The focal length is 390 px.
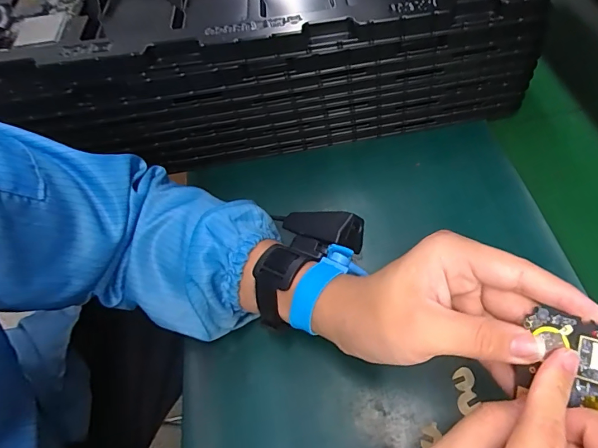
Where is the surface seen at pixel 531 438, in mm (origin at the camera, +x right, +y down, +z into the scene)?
(106, 97, 174)

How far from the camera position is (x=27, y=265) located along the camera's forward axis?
0.30 meters

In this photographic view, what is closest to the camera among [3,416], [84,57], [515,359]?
[515,359]

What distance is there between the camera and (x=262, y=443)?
333 millimetres

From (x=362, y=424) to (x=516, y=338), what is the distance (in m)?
0.16

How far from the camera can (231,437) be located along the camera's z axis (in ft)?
1.12

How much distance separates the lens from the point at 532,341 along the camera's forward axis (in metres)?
0.21

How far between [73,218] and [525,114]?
1.539ft

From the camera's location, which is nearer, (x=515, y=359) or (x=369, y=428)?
(x=515, y=359)

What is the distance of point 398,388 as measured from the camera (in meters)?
0.33

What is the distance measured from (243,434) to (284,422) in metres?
0.03

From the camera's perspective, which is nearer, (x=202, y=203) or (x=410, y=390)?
(x=410, y=390)

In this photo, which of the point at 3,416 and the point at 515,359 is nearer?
the point at 515,359

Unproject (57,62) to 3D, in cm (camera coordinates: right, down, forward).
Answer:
(-20.5, -14.4, 37.1)

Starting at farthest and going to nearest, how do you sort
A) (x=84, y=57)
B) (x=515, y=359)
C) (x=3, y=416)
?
1. (x=84, y=57)
2. (x=3, y=416)
3. (x=515, y=359)

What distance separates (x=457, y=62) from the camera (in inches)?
14.58

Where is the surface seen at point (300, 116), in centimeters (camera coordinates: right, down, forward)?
(0.4, -11.7, 41.9)

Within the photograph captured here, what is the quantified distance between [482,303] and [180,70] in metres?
0.32

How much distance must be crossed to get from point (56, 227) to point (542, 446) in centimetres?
32.7

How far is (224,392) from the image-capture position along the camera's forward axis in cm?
35.5

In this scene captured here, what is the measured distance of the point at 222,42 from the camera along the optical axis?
14.12 inches

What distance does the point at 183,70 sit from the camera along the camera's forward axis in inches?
14.61

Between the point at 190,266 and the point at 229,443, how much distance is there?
143mm
